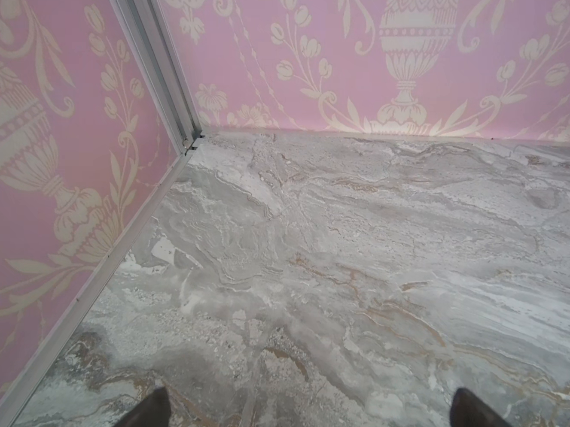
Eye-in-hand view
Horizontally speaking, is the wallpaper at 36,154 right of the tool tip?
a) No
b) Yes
a

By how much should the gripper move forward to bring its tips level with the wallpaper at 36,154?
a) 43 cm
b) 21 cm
b

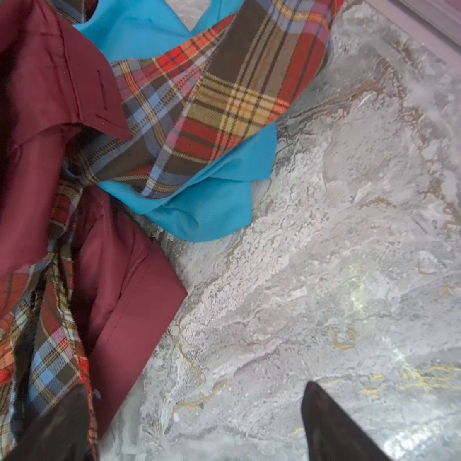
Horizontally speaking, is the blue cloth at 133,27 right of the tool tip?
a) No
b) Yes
a

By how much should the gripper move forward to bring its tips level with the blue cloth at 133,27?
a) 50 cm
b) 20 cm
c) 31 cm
b

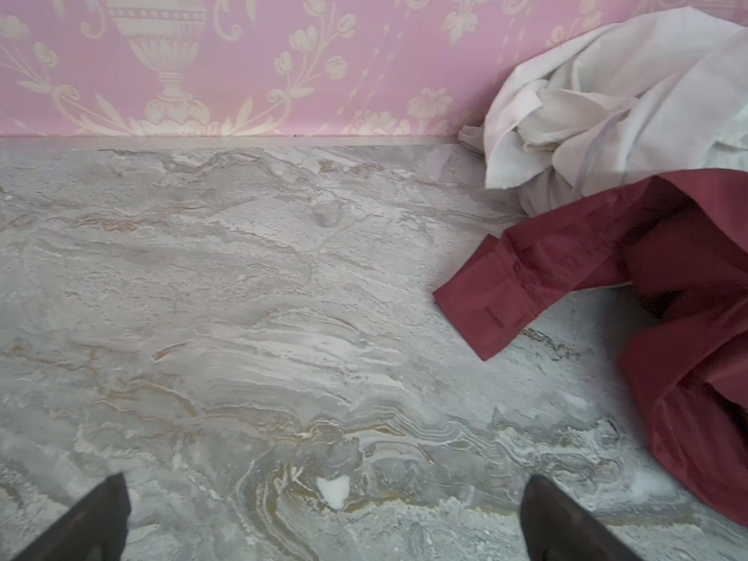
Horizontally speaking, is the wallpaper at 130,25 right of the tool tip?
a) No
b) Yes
a

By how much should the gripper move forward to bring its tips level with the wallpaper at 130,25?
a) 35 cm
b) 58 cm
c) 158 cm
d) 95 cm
a

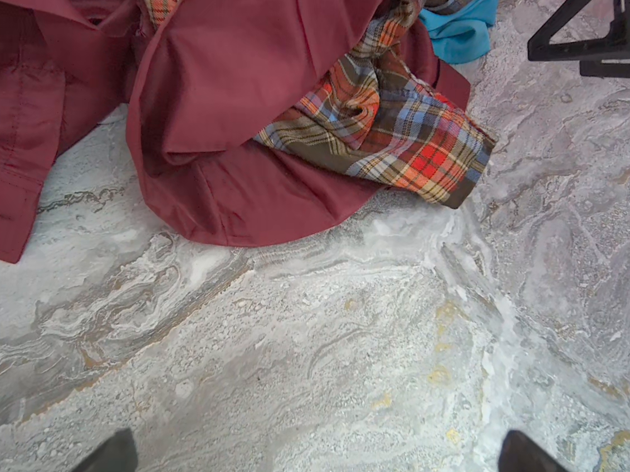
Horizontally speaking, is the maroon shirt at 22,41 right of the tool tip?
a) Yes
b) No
b

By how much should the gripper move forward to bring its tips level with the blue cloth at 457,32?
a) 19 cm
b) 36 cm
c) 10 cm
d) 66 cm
b

